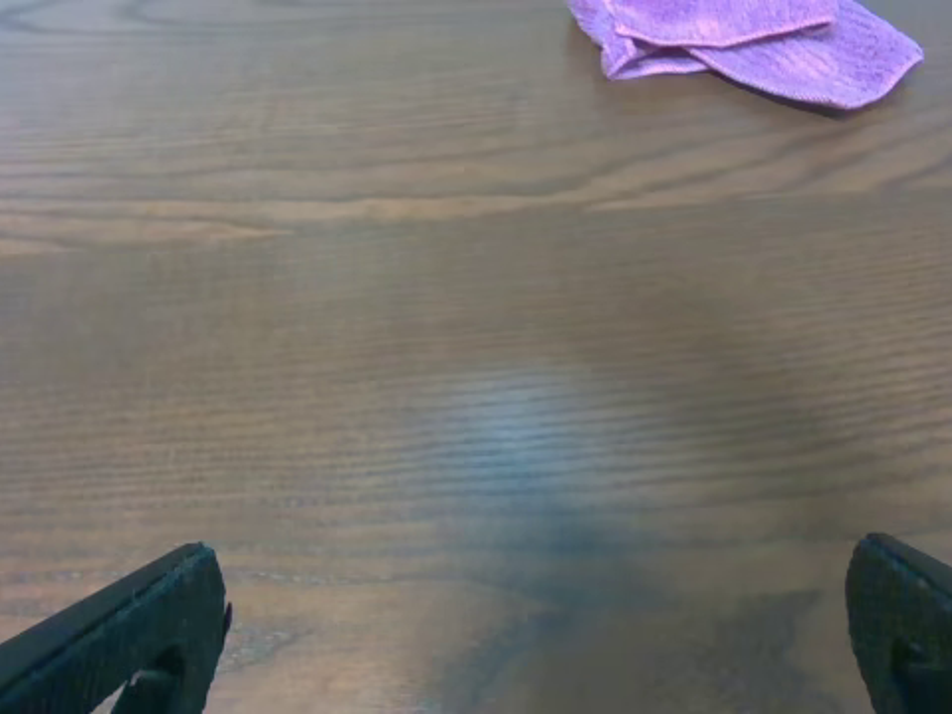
left or right from the gripper to the lilac cloth seen at (812, 50):
Right
fingers-to-lilac cloth seen at (812, 50) vertical offset, gripper frame:
Up 78 mm
